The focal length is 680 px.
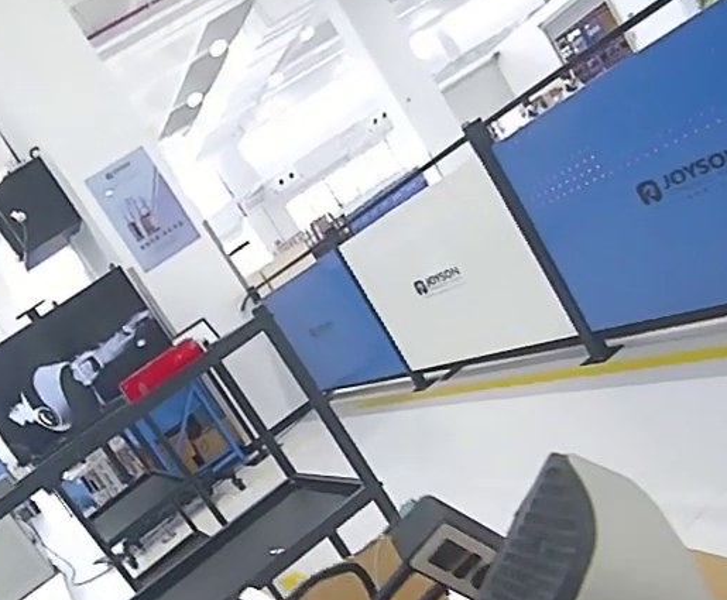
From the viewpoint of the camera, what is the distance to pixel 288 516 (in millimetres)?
1157

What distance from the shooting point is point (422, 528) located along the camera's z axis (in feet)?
1.210

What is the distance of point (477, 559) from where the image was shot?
37.4 cm

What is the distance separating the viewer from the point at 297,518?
43.89 inches

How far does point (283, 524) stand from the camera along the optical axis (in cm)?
112.9
